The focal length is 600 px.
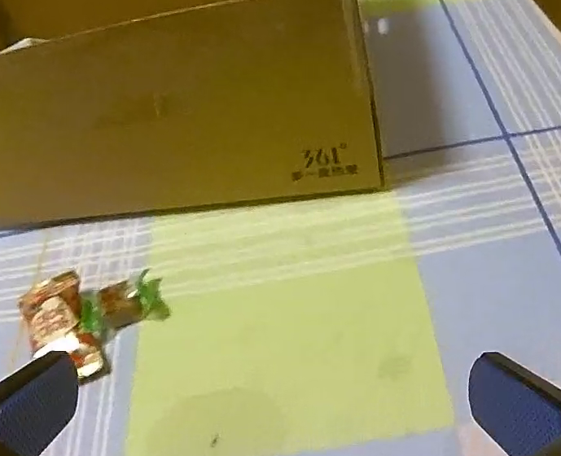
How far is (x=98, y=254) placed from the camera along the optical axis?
359 mm

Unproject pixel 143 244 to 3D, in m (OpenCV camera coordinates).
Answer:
(-0.081, 0.010, 0.356)

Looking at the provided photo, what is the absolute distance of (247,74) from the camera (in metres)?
0.288

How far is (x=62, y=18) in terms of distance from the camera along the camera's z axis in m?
0.494

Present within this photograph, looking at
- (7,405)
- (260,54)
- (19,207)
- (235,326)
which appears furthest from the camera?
(19,207)

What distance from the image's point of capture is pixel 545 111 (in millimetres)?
362

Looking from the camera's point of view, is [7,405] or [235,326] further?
[235,326]

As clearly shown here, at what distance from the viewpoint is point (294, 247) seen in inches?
13.04

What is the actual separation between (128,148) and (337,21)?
13.7 centimetres

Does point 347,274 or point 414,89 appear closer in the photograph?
point 347,274

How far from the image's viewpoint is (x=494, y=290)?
28.5 cm

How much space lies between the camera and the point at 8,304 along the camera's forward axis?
347 millimetres

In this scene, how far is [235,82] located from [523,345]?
185mm

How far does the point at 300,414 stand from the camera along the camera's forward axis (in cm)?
26.3

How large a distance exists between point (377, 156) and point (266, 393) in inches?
5.47

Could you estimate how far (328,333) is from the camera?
29.0 cm

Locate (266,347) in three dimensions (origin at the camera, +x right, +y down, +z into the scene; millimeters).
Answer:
(-7, 58, 291)

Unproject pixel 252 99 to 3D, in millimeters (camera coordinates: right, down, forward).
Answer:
(-14, -64, 299)

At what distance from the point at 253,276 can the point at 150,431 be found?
99 mm

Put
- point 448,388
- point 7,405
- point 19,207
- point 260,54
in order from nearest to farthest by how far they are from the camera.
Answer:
1. point 7,405
2. point 448,388
3. point 260,54
4. point 19,207

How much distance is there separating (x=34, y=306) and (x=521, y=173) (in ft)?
0.940

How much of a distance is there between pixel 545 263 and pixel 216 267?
17.5 centimetres

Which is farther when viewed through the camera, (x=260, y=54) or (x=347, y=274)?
(x=347, y=274)
